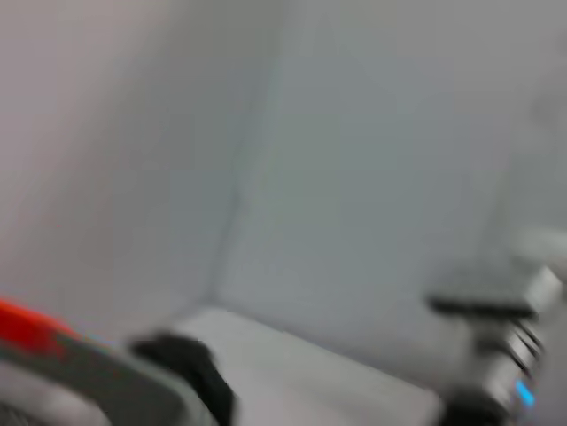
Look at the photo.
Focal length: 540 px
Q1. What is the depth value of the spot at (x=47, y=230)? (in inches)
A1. Roughly 20 in

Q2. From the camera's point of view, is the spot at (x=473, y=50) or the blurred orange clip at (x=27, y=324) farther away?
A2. The spot at (x=473, y=50)

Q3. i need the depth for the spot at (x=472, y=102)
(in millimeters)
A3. Roughly 790 mm

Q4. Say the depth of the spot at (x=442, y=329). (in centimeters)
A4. Roughly 85 cm

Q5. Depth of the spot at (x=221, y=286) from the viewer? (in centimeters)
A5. Roughly 92 cm

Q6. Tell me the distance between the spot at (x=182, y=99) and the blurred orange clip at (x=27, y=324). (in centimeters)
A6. Roughly 36 cm

